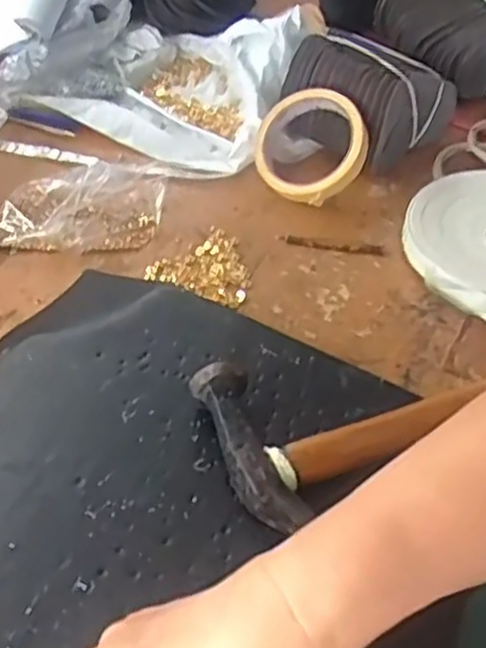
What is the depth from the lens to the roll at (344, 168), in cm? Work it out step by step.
Edge pixels: (316, 88), (316, 207)
Real size across the view ≈ 10.2 cm
Size in pixels = 207 − 88 = 119 px
Focal length ≈ 730 px
Distance = focal length × real size / size in pixels = 730 × 10.2 / 119 = 62.6 cm
